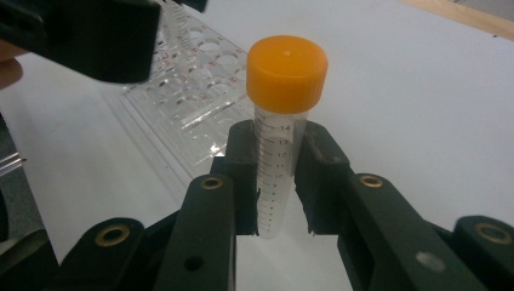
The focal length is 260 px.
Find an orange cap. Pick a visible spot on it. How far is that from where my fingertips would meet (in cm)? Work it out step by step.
Where the fingertips would meet: pixel (277, 160), depth ~ 11.2 cm
Orange cap: pixel (287, 63), depth ~ 5.6 cm
Ahead = object depth - fingertip depth = 5.6 - 11.2 = -5.6 cm
Right of the fingertips ~ -0.2 cm
Down from the fingertips ~ -2.4 cm
Straight-line distance = sqrt(ahead**2 + right**2 + down**2) = sqrt((-5.6)**2 + (-0.2)**2 + (-2.4)**2) = 6.1 cm
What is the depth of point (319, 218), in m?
0.081
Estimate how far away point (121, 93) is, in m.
0.279
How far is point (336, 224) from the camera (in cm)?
8.1
